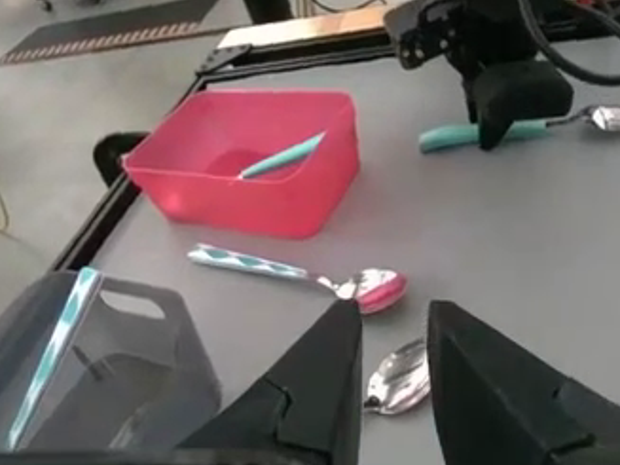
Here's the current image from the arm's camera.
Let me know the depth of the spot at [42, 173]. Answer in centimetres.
About 276.6 cm from the camera.
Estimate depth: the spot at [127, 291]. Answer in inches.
It's roughly 16.1 in from the lens.
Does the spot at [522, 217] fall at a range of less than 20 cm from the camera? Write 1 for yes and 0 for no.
0
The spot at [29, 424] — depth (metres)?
About 0.392 m from the camera.
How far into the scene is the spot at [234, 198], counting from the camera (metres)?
0.502 m from the camera.
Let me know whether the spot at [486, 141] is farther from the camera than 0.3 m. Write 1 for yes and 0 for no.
1
